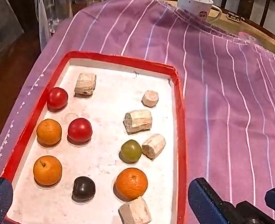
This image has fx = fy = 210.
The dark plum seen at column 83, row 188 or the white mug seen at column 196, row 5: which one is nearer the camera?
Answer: dark plum
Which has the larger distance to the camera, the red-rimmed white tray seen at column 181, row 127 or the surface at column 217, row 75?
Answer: surface at column 217, row 75
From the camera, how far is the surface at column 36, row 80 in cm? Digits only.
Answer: 33.4
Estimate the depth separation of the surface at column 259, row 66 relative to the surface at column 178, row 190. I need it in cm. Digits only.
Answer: 23.0
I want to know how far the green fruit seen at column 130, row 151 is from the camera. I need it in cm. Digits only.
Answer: 25.0
